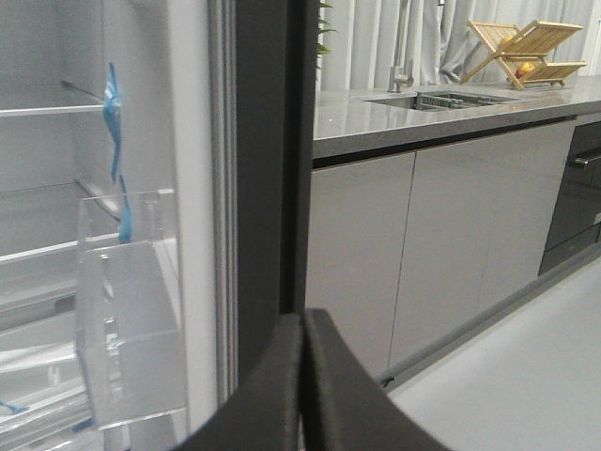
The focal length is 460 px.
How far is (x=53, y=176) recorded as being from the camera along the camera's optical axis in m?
0.65

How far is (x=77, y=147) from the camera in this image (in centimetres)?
66.1

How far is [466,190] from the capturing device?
4.293 ft

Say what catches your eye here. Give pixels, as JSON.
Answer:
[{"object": "wooden dish rack", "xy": [525, 47]}, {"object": "countertop", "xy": [451, 107]}]

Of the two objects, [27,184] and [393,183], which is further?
[393,183]

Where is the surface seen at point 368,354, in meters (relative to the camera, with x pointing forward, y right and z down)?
(1.202, 0.168, 0.362)

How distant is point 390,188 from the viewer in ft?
3.58

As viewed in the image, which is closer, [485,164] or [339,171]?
[339,171]

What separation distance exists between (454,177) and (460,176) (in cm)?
2.5

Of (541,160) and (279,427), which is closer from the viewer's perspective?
(279,427)

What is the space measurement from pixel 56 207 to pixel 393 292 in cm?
83.7

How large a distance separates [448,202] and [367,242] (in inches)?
12.57

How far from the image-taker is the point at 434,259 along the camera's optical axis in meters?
1.29

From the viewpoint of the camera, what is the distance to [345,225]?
102.0cm

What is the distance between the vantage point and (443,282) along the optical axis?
4.454 feet

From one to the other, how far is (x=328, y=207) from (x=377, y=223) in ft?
0.59

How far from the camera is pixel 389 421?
0.228ft

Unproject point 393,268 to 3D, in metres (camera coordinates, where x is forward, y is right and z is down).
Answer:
(1.185, 0.231, 0.135)
